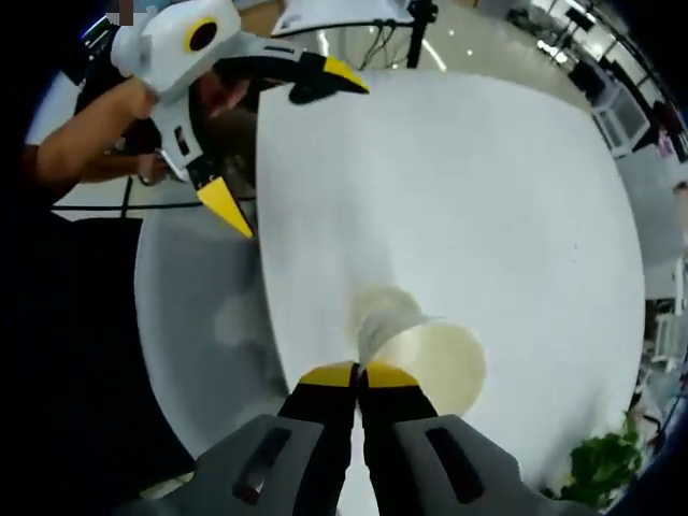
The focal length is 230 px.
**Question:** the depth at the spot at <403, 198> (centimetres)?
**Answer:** 32.8 cm

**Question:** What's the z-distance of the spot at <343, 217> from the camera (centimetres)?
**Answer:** 32.5 cm

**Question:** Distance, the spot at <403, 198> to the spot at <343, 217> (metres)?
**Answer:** 0.095 m

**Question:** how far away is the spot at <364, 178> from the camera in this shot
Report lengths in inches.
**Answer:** 13.1 in

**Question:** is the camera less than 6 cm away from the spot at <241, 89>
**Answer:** nope

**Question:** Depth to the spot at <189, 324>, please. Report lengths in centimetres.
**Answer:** 22.8 cm

